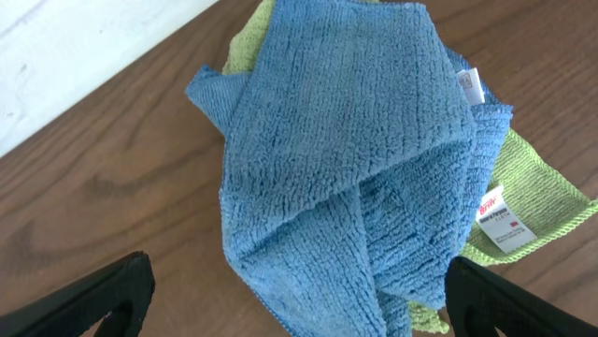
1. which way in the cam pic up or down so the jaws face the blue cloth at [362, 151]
Up
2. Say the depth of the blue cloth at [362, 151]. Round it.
15cm
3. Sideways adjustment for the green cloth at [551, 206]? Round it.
Right by 15cm
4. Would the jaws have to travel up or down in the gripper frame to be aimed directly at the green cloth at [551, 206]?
Down
